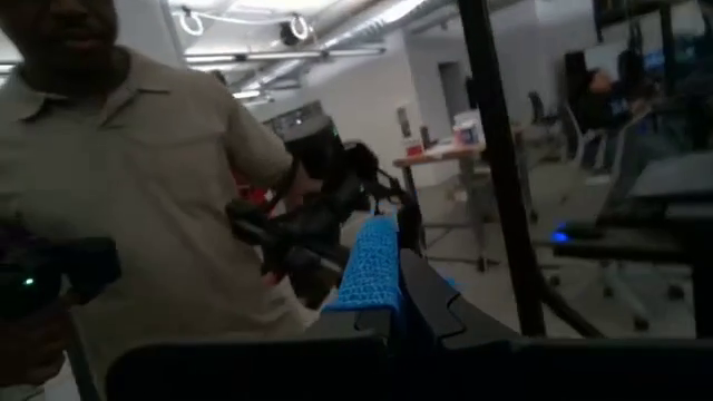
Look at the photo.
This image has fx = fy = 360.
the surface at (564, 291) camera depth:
2.27 m
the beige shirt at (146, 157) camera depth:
0.54 m
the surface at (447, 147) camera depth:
3.04 m
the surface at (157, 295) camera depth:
0.56 m
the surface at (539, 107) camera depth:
5.04 m
